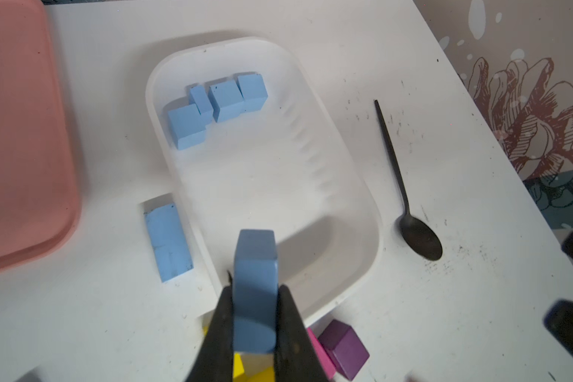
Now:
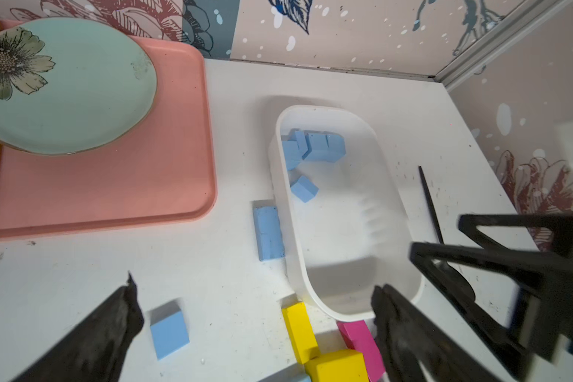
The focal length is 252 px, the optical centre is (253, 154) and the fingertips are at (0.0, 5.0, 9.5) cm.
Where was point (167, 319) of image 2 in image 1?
out of view
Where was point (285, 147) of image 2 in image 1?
[174, 119]
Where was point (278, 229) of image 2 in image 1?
[180, 233]
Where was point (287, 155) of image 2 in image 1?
[182, 128]
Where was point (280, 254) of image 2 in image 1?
[186, 266]
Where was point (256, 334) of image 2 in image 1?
[161, 377]
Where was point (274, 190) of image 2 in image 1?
[171, 180]
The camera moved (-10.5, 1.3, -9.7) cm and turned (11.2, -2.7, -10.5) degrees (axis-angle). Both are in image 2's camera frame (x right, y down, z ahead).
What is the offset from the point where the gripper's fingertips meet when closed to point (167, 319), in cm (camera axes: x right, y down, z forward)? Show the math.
Match in image 1: out of view, so can't triangulate
Depth by eye ≈ 24.3 cm
Right of the camera ≈ -8.3 cm
Down from the camera ≈ 14.9 cm
Offset = (right, down, depth) − fingertips = (-8.3, 14.9, 24.3) − (0.0, 5.0, 9.5) = (-8.3, 9.9, 14.8) cm
Would closing now pinch that exact spot? no
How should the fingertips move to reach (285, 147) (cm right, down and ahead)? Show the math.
Match in image 1: (174, 119)
Lens distortion: small
With the camera's turn undone = (174, 119) rotated by (-11.2, 2.7, 10.5) degrees = (191, 156)
Shift in x = 191 − 285 = -94 px
Pixels from centre = 191 − 253 = -62 px
Depth = (focal length × move right − pixels from centre × move ahead) ÷ shift = (252 × (-10.5) − (-62) × (-9.7)) ÷ (-94) = (-2646 − 601.4) ÷ (-94) = -3247.4 ÷ (-94) = 34.5 cm
Right of the camera ≈ 4.4 cm
Down from the camera ≈ -0.8 cm
Offset = (right, down, depth) − fingertips = (4.4, -0.8, 34.5) − (0.0, 5.0, 9.5) = (4.4, -5.8, 25.0) cm
Would closing now pinch that exact spot? no
